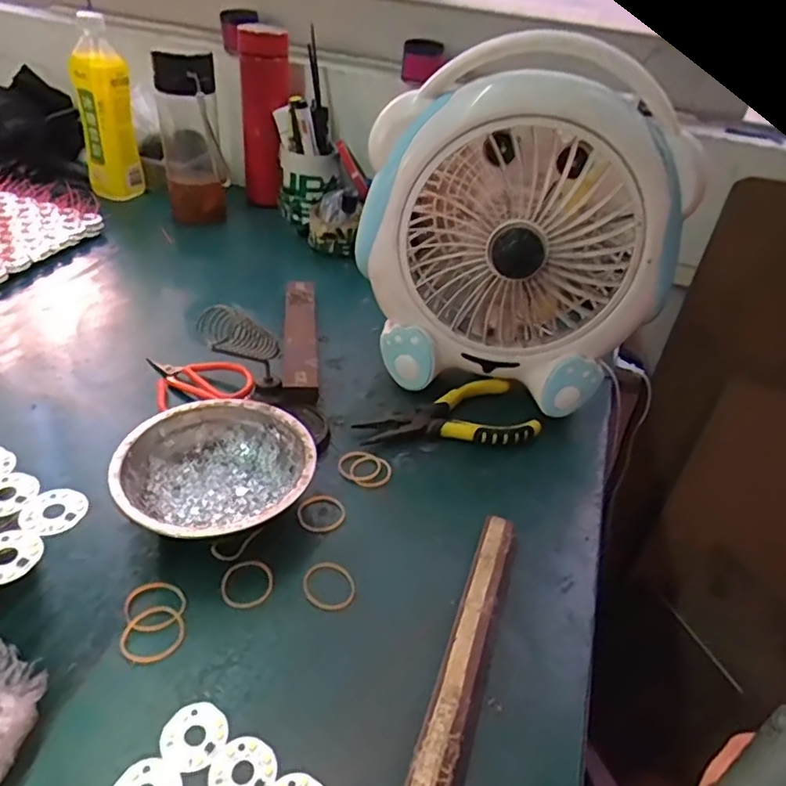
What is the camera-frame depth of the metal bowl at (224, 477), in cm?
40.6
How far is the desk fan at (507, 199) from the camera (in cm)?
51.0
